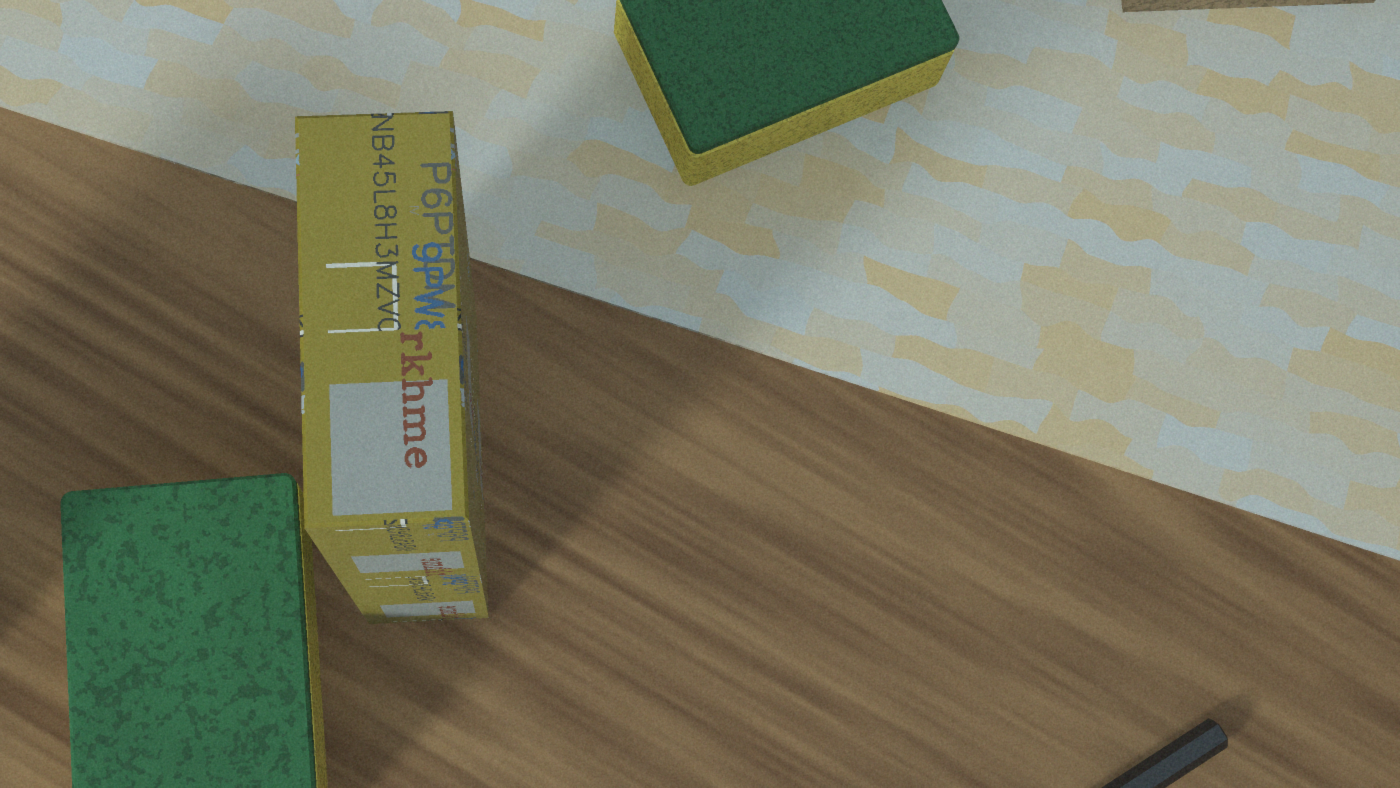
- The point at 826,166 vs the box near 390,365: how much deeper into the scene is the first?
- 0.204 m
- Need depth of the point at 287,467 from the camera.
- 0.646 m
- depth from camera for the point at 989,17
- 0.689 m
